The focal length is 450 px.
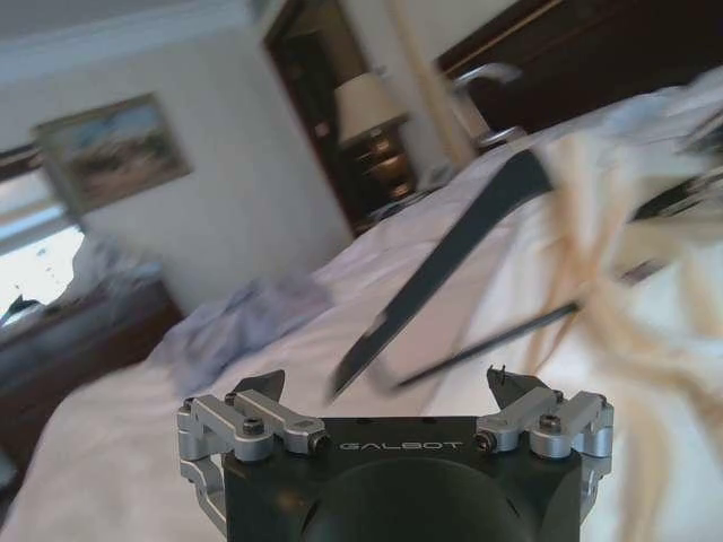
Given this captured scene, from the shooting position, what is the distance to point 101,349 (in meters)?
2.490

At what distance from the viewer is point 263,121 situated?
135.59 inches

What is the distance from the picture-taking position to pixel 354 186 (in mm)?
3595

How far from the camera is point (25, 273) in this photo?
2659mm

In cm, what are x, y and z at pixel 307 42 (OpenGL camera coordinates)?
(-41.0, 174.7, -330.0)

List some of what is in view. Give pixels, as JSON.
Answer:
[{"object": "dark bar", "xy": [452, 254]}]

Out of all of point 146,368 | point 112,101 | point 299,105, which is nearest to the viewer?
point 146,368

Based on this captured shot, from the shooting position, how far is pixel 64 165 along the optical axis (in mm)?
2791

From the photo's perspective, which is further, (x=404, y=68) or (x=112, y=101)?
(x=112, y=101)

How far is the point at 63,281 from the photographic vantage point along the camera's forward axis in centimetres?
258.5

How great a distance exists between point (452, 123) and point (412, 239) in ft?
4.193

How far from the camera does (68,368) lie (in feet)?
7.909

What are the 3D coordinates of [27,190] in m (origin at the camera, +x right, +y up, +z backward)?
(-2.031, 0.527, -2.683)

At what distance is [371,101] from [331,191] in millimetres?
1337

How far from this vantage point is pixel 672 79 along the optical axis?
1.470m

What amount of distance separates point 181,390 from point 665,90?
1701 millimetres

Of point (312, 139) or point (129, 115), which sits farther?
point (312, 139)

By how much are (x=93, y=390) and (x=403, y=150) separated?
79.45 inches
